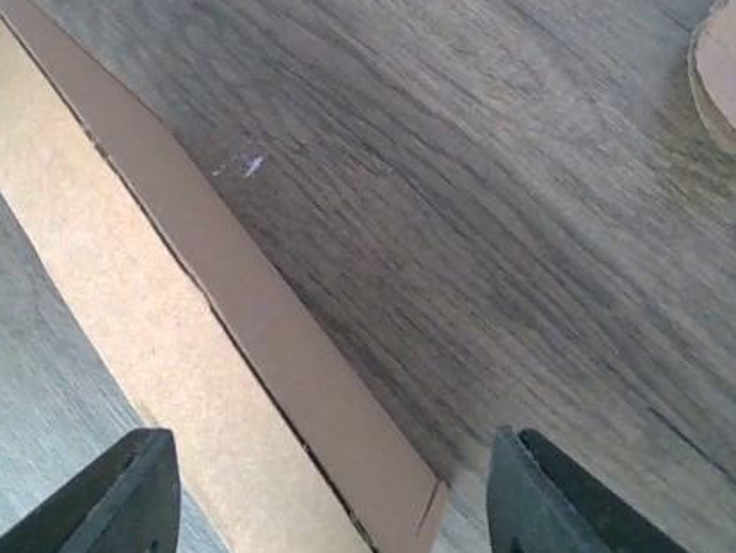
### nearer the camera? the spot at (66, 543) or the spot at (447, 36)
The spot at (66, 543).

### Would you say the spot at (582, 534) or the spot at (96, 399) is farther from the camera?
The spot at (96, 399).

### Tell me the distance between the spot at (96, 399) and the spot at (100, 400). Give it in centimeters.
~0.2 cm.

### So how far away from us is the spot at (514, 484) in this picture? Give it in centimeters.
~8.5 cm.

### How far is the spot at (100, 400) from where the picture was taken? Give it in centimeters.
~28.6 cm.

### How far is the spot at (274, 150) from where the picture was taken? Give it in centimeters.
~30.9 cm.

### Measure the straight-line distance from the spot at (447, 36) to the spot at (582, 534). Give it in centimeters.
~28.6 cm.

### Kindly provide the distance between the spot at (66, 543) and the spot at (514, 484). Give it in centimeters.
~4.9 cm.

